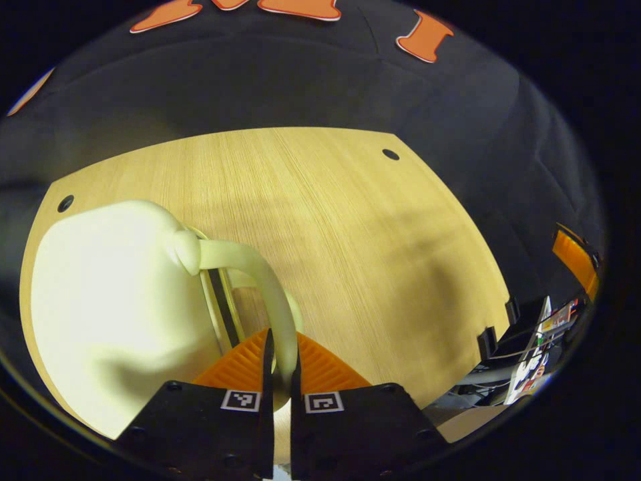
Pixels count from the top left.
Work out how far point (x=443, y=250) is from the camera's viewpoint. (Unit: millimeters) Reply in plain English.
Seen from the camera, point (x=443, y=250) lies at a depth of 476 mm.
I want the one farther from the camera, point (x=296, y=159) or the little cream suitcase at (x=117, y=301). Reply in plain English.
Comparing point (x=296, y=159) with the little cream suitcase at (x=117, y=301), the object at greater depth is point (x=296, y=159).
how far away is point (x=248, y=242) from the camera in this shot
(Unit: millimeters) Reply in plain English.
The depth of point (x=248, y=242) is 353 mm.
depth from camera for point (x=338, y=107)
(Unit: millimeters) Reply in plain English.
The z-distance from the camera to point (x=338, y=107) is 476 mm.
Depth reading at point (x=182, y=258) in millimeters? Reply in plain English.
From where the picture was taken, point (x=182, y=258) is about 132 mm away.
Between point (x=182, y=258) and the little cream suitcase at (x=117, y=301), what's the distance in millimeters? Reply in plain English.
Point (x=182, y=258) and the little cream suitcase at (x=117, y=301) sit about 68 mm from each other.
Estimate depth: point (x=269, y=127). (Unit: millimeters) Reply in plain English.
Along the camera's viewing axis, point (x=269, y=127) is 482 mm out.
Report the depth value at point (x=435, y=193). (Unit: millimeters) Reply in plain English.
The distance from the camera to point (x=435, y=193) is 590 mm.
